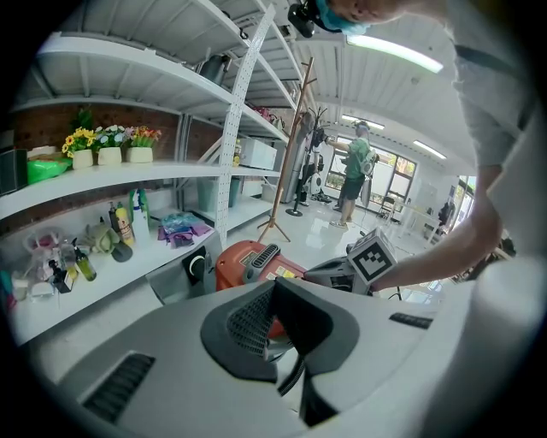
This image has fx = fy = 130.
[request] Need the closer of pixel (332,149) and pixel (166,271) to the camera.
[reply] The closer one is pixel (166,271).
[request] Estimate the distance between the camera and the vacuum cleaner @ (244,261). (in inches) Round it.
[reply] Approximately 12 inches.
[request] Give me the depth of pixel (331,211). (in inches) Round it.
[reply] Depth: 116 inches.
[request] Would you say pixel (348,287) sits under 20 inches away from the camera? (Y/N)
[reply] Y.
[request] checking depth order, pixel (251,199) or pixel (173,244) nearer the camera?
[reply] That would be pixel (173,244).
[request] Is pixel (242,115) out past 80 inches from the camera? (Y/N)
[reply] N.
